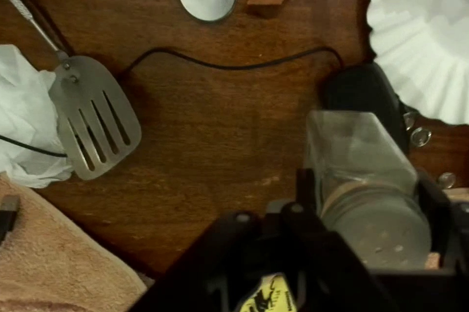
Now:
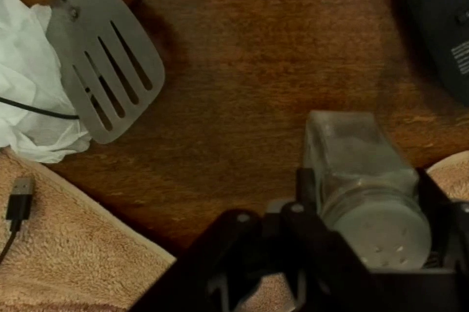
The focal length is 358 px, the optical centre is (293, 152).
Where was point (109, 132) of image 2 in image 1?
[91, 171]
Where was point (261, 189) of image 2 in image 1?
[208, 219]
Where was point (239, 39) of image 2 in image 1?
[201, 108]
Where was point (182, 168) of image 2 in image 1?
[145, 198]
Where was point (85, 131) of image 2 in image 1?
[69, 166]
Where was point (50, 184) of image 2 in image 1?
[33, 202]
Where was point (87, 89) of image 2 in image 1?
[76, 136]
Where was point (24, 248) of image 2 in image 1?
[5, 255]
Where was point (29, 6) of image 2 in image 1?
[38, 70]
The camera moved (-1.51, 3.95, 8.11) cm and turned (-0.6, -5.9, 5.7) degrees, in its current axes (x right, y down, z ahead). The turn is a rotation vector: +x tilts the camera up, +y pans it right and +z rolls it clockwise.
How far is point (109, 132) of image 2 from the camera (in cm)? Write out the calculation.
Match in image 1: (91, 171)
Lens distortion: small
With the camera's turn undone = (91, 171) rotated by (0.6, 5.9, -5.7) degrees = (140, 184)
Parallax in y = 184 − 132 = 52 px
Pixels from centre = 184 − 152 = 32 px
Depth = (focal length × move down − pixels from centre × move ahead) ÷ parallax = (358 × 3.95 − 32 × 8.11) ÷ 52 = (1414.1 − 259.52) ÷ 52 = 1154.58 ÷ 52 = 22.2 cm
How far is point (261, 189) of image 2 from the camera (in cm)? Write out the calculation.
Match in image 1: (208, 219)
Lens distortion: small
With the camera's turn undone = (208, 219) rotated by (0.6, 5.9, -5.7) degrees = (253, 220)
Parallax in y = 220 − 189 = 31 px
Pixels from centre = 220 − 152 = 68 px
Depth = (focal length × move down − pixels from centre × move ahead) ÷ parallax = (358 × 3.95 − 68 × 8.11) ÷ 31 = (1414.1 − 551.48) ÷ 31 = 862.62 ÷ 31 = 27.8 cm
